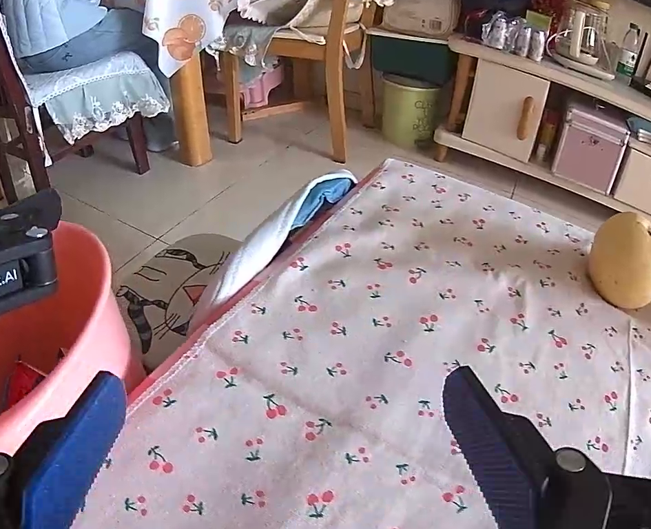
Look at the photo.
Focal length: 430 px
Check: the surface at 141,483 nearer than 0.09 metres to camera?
No
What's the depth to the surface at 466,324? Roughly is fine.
30 centimetres
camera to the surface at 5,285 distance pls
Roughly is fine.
10 centimetres
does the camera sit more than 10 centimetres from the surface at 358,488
Yes
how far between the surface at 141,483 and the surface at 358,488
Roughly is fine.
12 centimetres
